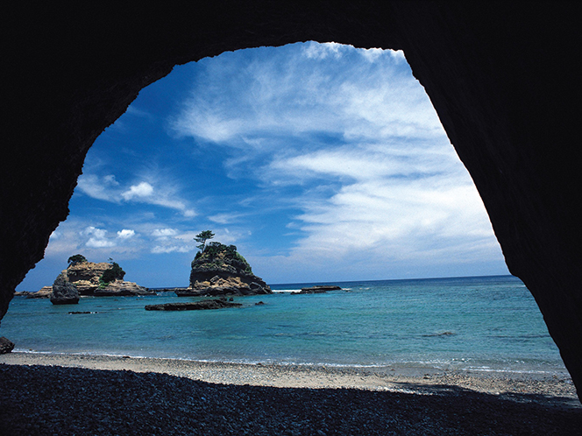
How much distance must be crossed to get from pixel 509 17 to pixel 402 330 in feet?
71.7

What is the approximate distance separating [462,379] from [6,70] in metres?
14.8

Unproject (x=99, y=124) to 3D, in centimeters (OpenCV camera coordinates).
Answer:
(-487, -237, 735)

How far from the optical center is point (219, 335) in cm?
2070

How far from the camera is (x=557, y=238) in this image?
3.31 meters

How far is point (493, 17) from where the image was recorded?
8.68 ft

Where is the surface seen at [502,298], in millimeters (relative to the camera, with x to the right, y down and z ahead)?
(32606, 12528, 44411)

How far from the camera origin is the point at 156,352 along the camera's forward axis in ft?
52.6

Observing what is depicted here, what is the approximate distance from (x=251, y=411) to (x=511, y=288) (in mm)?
86168

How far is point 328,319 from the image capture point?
27.9 metres

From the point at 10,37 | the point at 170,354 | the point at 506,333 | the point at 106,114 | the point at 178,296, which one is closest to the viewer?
the point at 10,37

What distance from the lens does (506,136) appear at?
3.12 m

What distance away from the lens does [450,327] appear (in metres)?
22.0

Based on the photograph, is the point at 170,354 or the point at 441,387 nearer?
the point at 441,387

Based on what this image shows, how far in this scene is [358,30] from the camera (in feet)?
19.4

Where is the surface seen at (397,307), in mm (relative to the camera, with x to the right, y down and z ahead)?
(14024, 11857, 37950)

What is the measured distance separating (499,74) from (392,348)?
15865mm

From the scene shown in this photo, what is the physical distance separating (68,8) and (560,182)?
7.99 m

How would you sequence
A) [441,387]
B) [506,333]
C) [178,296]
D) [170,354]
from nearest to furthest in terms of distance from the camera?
[441,387] < [170,354] < [506,333] < [178,296]

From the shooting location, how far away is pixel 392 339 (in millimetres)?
18005

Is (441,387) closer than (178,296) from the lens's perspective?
Yes

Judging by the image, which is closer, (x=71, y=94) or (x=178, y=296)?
(x=71, y=94)

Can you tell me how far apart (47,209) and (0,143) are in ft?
6.59
